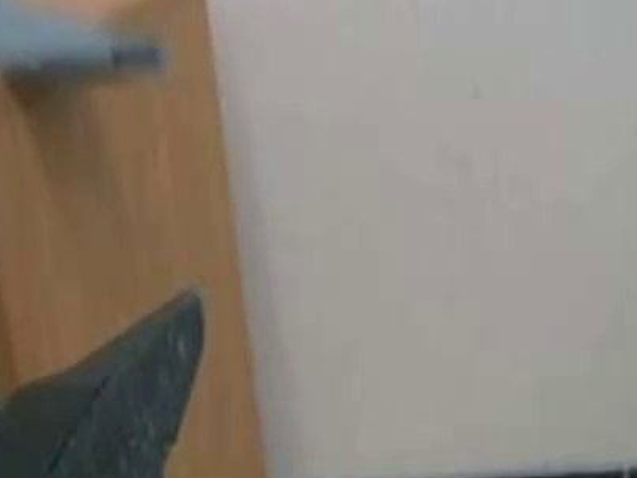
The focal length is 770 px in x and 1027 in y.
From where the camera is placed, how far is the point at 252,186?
2.371ft

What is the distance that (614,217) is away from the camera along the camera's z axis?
69.6 centimetres

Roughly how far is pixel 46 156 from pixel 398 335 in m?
0.437

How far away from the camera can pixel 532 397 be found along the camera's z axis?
0.764 meters

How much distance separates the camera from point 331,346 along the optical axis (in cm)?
76.8

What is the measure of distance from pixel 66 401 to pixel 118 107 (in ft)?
1.250

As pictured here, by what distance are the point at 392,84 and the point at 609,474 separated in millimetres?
388

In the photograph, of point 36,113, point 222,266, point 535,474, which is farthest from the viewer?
point 535,474

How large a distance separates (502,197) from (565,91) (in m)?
0.094

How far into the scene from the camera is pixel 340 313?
0.756 metres

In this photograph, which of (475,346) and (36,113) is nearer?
(36,113)

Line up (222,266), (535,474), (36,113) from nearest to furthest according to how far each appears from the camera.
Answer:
(36,113)
(222,266)
(535,474)

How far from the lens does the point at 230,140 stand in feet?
2.332

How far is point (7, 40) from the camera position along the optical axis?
1.223 ft

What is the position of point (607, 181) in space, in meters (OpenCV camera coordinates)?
(0.271, -0.040, 0.687)

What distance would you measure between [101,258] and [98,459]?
346 millimetres

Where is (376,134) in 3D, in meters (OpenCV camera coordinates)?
(0.054, -0.072, 0.699)

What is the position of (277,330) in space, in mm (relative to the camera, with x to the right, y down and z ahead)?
(-37, 67, 765)

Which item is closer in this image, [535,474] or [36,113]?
[36,113]

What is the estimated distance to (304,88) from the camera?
0.693m

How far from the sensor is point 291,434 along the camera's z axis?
2.626 ft

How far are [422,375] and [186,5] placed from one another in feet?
1.168

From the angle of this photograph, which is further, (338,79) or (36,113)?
(338,79)
